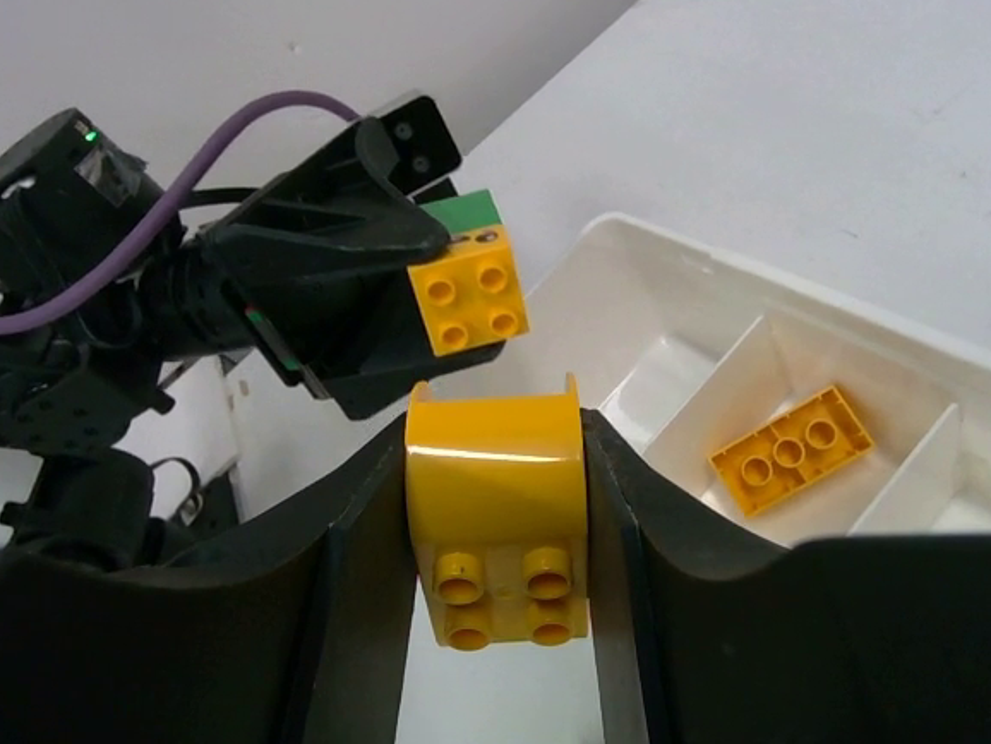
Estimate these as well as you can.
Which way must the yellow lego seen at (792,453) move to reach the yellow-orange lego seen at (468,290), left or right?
left
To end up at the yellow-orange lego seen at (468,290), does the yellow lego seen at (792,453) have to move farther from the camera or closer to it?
closer
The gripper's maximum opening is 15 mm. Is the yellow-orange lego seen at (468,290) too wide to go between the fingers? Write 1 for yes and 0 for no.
1
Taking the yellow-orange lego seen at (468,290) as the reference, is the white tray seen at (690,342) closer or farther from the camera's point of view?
farther
